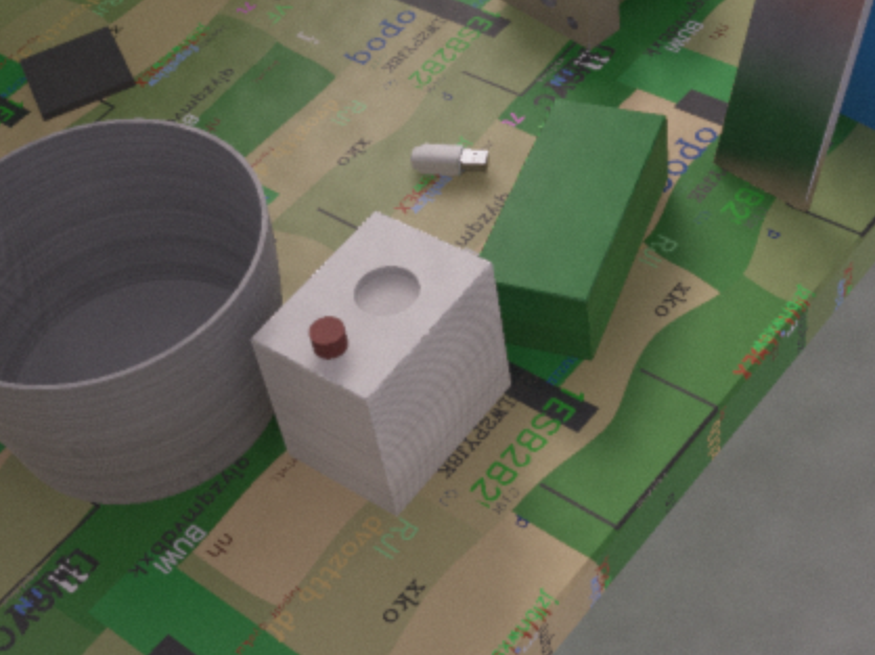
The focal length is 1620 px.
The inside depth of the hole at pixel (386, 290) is 0.5 cm.
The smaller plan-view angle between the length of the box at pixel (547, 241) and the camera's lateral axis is 69°.
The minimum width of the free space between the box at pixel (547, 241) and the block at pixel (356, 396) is 1.4 cm.
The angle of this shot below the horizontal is 49°.
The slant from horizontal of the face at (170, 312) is 0°.
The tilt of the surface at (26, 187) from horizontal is 86°.
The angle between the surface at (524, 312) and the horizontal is 90°.
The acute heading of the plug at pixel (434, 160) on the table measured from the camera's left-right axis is 13°.
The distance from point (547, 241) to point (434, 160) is 10.5 cm.
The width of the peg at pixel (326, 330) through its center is 1.4 cm.
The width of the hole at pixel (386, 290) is 2.6 cm.
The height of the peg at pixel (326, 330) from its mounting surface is 0.9 cm.
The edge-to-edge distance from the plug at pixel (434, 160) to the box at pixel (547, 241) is 3.0 cm.
